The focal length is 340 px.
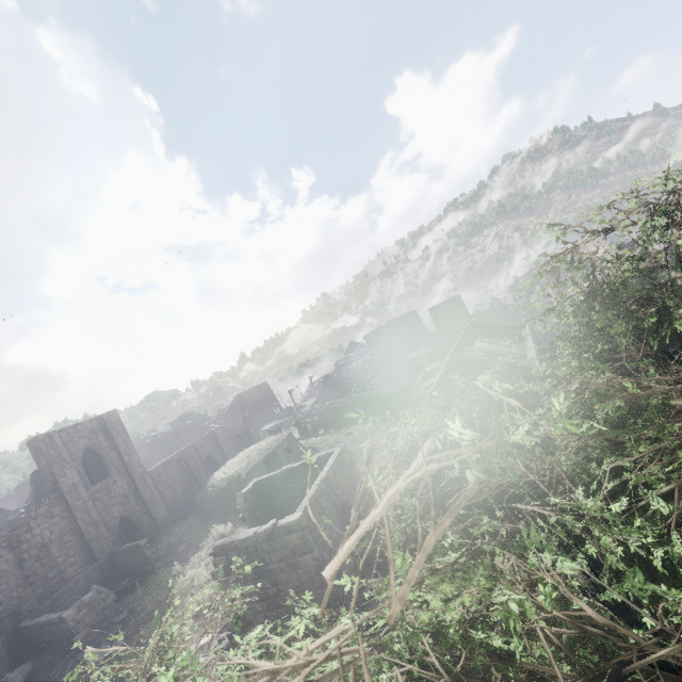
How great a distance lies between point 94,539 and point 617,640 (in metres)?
31.4

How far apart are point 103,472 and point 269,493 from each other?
1999 centimetres

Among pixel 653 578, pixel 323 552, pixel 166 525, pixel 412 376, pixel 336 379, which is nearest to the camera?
pixel 653 578

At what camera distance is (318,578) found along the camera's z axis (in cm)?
1169

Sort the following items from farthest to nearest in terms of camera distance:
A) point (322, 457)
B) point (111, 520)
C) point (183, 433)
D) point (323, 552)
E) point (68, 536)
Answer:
point (183, 433)
point (111, 520)
point (68, 536)
point (322, 457)
point (323, 552)

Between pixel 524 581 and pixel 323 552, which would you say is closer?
pixel 524 581

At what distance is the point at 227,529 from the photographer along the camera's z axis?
25438 mm

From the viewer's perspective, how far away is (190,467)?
32.8 m

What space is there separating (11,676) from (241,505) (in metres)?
12.6

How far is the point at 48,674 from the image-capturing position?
645 inches

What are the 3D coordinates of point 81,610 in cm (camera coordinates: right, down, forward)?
(-1326, 1375, 1742)

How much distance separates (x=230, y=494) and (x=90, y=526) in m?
9.42

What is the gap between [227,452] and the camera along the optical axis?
37.6 meters

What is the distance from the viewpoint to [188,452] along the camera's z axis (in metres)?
33.7

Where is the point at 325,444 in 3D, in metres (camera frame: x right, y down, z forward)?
(-1.63, 10.97, 36.00)

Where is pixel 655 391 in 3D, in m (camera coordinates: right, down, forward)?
(1.94, 0.31, 2.10)

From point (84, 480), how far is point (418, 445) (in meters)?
29.8

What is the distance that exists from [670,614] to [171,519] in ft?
112

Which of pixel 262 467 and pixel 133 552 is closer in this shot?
pixel 133 552

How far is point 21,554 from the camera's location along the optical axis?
2056cm

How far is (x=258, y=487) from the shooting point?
60.9 feet

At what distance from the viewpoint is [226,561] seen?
41.7ft

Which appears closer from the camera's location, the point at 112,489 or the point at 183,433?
the point at 112,489
